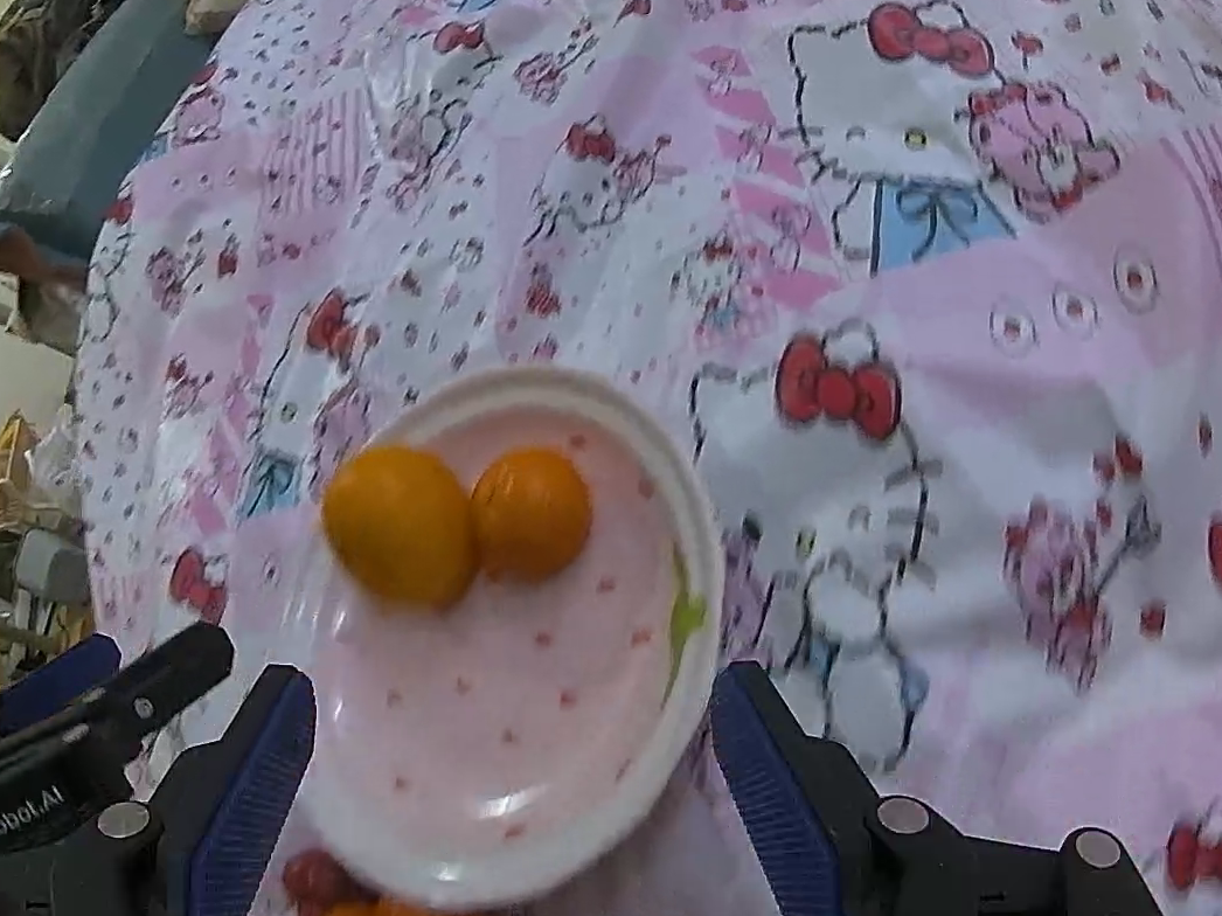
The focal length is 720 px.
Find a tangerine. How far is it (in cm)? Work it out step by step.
Position in the image: (395, 512)
Endpoints: (388, 598), (413, 448)
Apparent span = √((413 - 388)² + (598 - 448)²) = 152 px
Actual span ≈ 5.6 cm
Distance from the camera = focal length · actual span / apparent span = 720 · 5.6 / 152 = 26.5 cm
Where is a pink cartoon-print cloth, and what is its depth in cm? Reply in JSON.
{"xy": [979, 117], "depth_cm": 18.5}
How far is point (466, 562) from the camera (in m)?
0.260
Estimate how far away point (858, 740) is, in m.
0.168
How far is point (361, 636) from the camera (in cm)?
30.0
